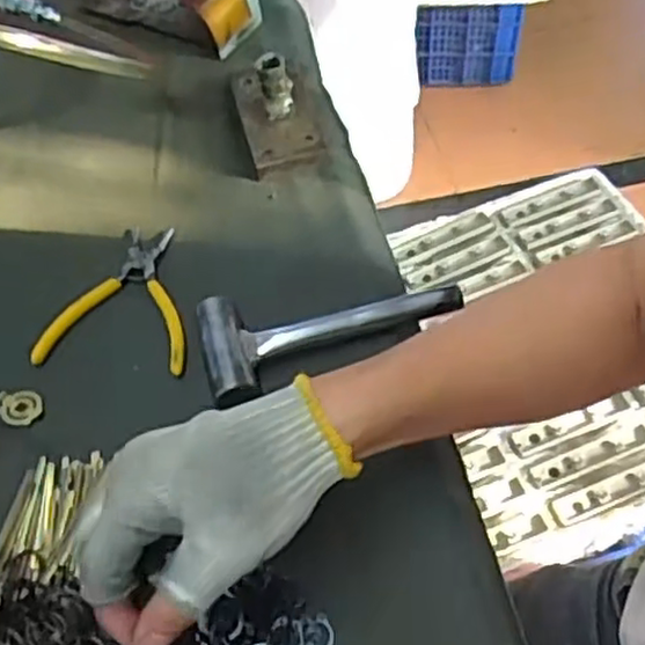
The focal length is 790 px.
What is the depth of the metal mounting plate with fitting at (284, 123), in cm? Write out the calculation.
Edges: (262, 55), (295, 167)
True size across the line of sight ≈ 9.4 cm
Size in the image = √((295 − 262)² + (167 − 55)²) = 117 px
Distance = focal length × true size / size in the image = 790 × 9.4 / 117 = 63.5 cm
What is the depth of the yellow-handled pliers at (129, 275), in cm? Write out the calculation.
Edges: (29, 350), (187, 350)
True size across the line of sight ≈ 11.4 cm
Size in the image = 187 − 29 = 158 px
Distance = focal length × true size / size in the image = 790 × 11.4 / 158 = 57.0 cm
